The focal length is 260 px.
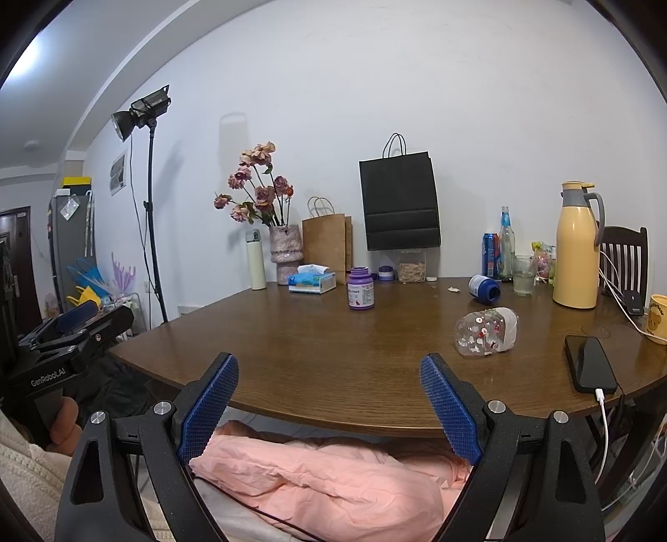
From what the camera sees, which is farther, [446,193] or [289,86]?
[289,86]

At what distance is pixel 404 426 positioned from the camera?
22.2cm

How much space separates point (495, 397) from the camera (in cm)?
23.1

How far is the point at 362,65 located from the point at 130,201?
1.87 meters

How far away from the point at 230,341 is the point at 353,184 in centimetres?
75.9

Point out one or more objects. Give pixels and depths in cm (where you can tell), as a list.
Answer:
- phone (590, 369)
- brown table (334, 367): 36.4 cm
- blue bottle (484, 288): 54.3 cm
- purple bottle (361, 289): 61.1 cm
- clear plastic cup (486, 332)
- yellow jug (577, 250)

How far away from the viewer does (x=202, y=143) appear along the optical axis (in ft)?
3.82

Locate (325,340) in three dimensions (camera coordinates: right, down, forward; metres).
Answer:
(-0.009, 0.104, 0.466)

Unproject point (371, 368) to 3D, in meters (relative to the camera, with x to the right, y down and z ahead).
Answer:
(0.059, 0.121, 0.349)

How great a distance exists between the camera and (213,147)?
114.4 cm

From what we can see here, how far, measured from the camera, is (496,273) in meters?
0.81

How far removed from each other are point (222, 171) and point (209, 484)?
1.30 metres

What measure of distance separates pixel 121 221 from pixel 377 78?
2124 mm

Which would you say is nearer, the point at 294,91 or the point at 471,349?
the point at 471,349

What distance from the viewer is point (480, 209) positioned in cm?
82.2

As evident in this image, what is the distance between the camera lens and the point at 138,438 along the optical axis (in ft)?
0.17

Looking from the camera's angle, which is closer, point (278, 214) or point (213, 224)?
point (278, 214)

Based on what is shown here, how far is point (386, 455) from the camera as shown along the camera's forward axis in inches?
10.10
